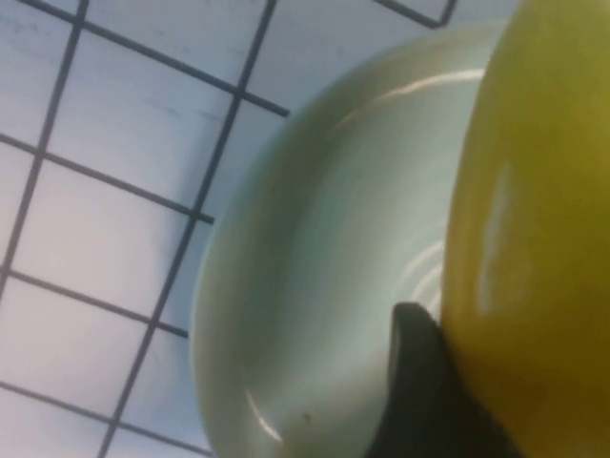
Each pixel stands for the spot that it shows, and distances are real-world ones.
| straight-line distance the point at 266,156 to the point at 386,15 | 5.9 cm. |
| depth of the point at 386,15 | 18.5 cm. |
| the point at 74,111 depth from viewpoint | 18.9 cm. |
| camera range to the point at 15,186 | 19.4 cm. |
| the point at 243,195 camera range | 19.2 cm. |
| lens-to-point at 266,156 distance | 19.0 cm. |
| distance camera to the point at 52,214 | 19.7 cm. |
